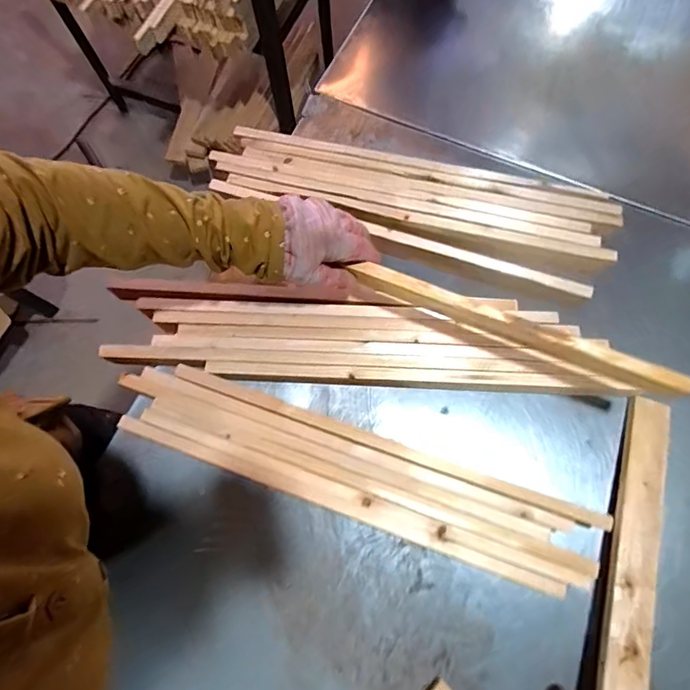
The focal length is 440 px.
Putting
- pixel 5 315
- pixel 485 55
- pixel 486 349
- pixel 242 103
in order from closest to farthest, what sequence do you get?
1. pixel 486 349
2. pixel 485 55
3. pixel 5 315
4. pixel 242 103

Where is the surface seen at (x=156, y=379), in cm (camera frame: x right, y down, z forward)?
(-21.6, 3.9, 50.5)

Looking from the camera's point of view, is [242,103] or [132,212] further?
[242,103]

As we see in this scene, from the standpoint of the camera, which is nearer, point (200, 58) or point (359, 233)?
point (359, 233)

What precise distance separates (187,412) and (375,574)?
0.896 ft

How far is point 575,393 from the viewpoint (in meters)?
0.497

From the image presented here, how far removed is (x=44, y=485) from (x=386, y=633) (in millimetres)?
379

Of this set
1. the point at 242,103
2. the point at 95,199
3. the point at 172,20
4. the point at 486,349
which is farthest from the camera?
the point at 242,103

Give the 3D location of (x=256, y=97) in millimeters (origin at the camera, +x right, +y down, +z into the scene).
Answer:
(-265, -743, 1322)

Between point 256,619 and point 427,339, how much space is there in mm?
360

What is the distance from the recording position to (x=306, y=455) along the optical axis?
0.479 m

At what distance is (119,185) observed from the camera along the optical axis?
0.354 m

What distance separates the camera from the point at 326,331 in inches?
20.34

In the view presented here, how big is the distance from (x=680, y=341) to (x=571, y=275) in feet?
0.492

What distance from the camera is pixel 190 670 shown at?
46.1cm

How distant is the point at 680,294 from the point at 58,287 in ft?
5.087

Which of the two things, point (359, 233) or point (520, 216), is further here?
point (520, 216)

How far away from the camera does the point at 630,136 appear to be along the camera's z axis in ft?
2.393

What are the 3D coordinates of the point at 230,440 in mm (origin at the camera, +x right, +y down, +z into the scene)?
(-126, 105, 486)

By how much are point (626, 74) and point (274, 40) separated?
0.789 m

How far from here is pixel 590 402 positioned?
0.524 meters

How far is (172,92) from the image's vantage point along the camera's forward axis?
5.395 feet

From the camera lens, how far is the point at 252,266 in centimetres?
42.2
